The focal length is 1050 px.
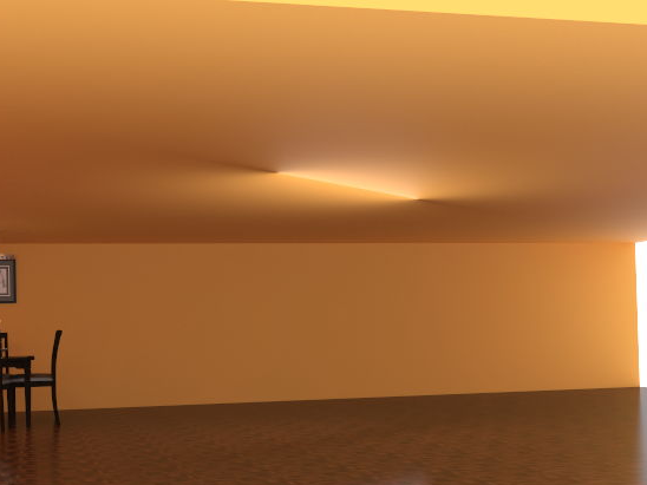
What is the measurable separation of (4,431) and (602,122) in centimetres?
523

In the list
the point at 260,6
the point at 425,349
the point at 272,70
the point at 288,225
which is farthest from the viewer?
the point at 425,349

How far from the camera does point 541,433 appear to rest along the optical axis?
22.9ft

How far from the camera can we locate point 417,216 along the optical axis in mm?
9164

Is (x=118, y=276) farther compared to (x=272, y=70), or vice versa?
(x=118, y=276)

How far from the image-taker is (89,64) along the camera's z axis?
3903 mm

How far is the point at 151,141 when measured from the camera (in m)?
5.41

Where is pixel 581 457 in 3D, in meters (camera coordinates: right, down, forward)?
(1.40, 1.16, 5.63)

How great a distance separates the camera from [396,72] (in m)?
4.15

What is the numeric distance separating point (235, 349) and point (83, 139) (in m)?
6.10

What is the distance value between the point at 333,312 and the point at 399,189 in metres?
4.25

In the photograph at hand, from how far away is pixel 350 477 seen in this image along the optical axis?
504cm

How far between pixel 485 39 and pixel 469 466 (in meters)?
2.47

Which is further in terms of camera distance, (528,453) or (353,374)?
(353,374)

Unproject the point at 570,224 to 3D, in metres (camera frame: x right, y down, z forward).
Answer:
(2.40, -0.17, 10.22)

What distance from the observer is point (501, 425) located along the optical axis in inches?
302

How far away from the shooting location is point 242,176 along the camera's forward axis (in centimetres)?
666

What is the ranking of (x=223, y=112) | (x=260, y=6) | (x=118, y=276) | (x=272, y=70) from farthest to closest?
(x=118, y=276) → (x=223, y=112) → (x=272, y=70) → (x=260, y=6)

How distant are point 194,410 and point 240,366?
3.76 ft

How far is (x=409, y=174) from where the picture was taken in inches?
266

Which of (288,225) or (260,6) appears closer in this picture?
(260,6)

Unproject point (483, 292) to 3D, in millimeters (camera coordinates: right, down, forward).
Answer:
(1832, 571, 12004)

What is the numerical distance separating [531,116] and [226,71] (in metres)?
1.69
